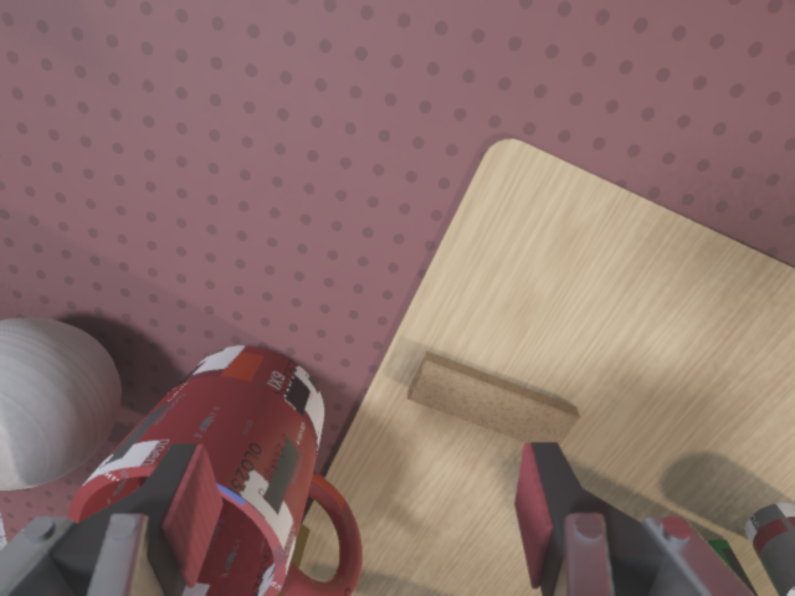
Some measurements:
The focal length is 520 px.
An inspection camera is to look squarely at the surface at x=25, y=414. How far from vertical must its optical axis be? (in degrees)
50
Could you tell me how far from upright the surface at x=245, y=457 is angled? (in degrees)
2
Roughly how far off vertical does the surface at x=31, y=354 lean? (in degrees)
13
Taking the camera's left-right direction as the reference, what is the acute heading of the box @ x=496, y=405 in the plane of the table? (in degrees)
21
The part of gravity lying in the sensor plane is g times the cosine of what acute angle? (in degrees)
64
